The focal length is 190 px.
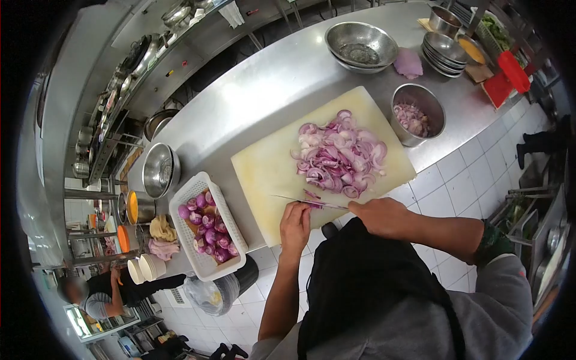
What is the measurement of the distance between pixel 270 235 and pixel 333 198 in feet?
0.671

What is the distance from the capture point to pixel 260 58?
62.5 centimetres

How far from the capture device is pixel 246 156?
55.5 centimetres

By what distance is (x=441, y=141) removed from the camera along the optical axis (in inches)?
17.57

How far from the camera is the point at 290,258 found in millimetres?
415

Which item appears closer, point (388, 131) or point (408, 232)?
point (408, 232)

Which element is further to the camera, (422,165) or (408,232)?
(422,165)

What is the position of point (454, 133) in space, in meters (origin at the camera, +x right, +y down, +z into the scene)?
(0.509, -0.159, 0.429)

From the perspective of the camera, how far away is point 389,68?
0.493 m

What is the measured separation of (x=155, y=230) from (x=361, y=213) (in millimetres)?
855

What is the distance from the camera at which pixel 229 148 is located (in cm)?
61.5

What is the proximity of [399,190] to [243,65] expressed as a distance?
1313mm

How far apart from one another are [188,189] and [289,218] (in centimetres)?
39.5

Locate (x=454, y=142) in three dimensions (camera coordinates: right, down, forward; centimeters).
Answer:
(50.3, -12.7, 43.1)

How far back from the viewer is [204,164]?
0.647 meters

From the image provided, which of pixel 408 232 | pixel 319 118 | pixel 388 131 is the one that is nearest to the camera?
pixel 408 232

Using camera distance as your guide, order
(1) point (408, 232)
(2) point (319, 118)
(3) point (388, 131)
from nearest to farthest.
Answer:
(1) point (408, 232)
(3) point (388, 131)
(2) point (319, 118)

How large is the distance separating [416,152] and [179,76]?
2097 millimetres

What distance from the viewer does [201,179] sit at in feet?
1.745

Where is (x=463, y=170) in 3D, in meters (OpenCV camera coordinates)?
(1.540, -0.112, 1.221)

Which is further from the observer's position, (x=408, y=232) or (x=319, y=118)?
(x=319, y=118)

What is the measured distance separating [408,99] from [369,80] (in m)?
0.152

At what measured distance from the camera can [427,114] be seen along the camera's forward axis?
435 millimetres
